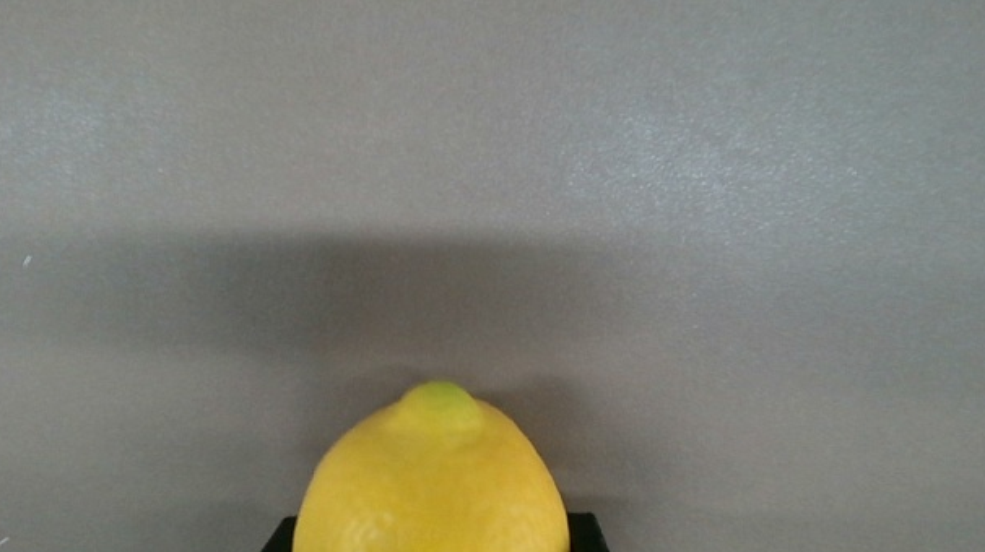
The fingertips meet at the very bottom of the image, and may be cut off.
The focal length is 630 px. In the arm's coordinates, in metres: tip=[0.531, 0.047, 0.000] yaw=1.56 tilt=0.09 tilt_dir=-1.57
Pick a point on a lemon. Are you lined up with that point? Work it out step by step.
Lemon: pixel (431, 546)
Spot straight below the gripper: (438, 541)
Error right in the picture ~ 0.005 m
Error up in the picture ~ 0.019 m
Picture right, in the arm's axes = (cos(yaw), sin(yaw)) = (cos(1.56), sin(1.56)) = (0.011, 1.000)
Picture up, in the arm's axes = (-sin(yaw), cos(yaw)) = (-1.000, 0.011)
Move = error right * picture right + error up * picture up = 0.005 * (0.011, 1.000) + 0.019 * (-1.000, 0.011) = (-0.019, 0.005) m
Goal = tip + move = (0.531, 0.047) + (-0.019, 0.005) = (0.512, 0.052) m
Length of the move = sqrt((-0.019)**2 + 0.005**2) = 0.01965 m
Lined up (within 0.02 m)? 0.01965 < 0.02, so yes
